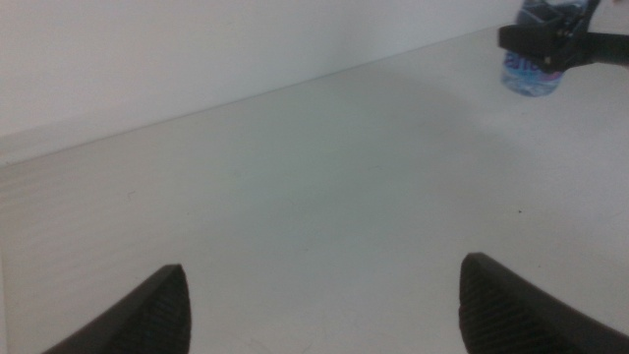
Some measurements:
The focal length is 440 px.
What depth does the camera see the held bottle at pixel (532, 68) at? Around 47 cm
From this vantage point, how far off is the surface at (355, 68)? Around 71 cm
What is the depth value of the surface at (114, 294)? Around 41 cm
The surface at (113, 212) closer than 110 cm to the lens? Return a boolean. True
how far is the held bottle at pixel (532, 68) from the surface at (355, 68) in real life Around 29 cm
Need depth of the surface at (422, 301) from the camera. Around 39 cm
